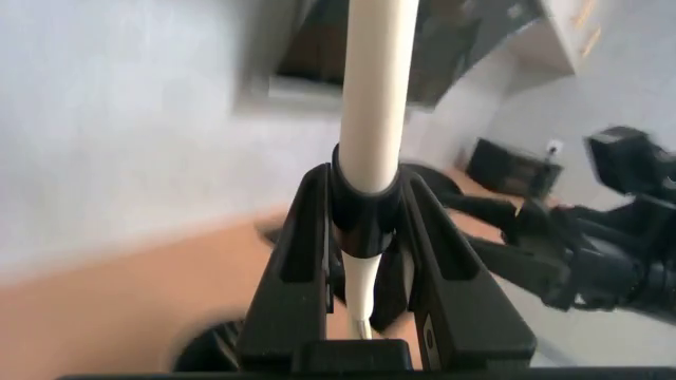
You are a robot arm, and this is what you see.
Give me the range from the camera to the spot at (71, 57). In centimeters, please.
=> 45.6 cm.
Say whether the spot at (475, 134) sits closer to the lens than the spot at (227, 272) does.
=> No.
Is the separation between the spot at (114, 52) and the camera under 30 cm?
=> No.
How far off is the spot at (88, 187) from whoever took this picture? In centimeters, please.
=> 55.1 cm.
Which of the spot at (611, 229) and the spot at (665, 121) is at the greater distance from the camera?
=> The spot at (665, 121).
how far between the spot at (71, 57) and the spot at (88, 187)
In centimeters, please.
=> 20.2 cm.
